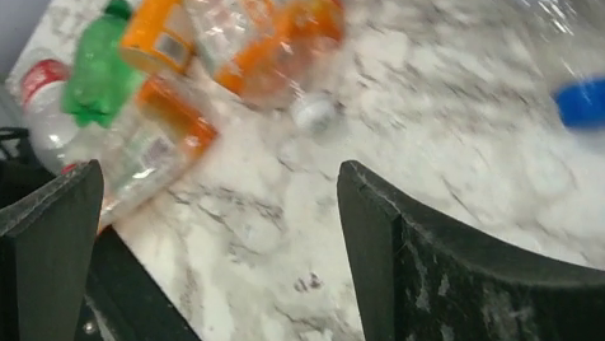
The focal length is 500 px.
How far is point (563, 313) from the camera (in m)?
0.048
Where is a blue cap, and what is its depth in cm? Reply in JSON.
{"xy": [591, 103], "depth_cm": 24.0}
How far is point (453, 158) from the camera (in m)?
0.308
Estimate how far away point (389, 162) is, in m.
0.332
